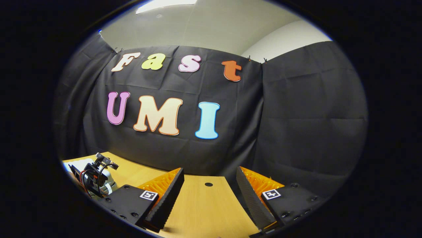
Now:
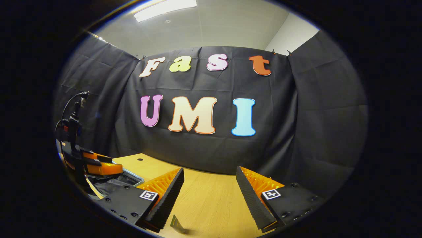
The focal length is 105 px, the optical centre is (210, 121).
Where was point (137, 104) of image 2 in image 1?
[105, 100]
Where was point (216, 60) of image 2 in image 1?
[189, 61]
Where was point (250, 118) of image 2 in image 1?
[213, 122]
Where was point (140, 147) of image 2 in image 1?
[106, 145]
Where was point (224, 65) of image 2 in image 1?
[195, 67]
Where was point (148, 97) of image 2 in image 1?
[116, 93]
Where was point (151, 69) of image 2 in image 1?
[124, 64]
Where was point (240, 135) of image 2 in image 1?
[203, 138]
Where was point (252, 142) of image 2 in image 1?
[214, 145]
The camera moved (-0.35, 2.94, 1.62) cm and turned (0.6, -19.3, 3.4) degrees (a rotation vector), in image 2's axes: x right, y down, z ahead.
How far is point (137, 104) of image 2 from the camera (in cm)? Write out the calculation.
Same point in image 1: (105, 100)
Lens distortion: too large to triangulate
Estimated depth ≈ 85.7 cm
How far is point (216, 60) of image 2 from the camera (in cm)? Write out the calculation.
Same point in image 1: (189, 61)
Lens distortion: too large to triangulate
Estimated depth ≈ 81.5 cm
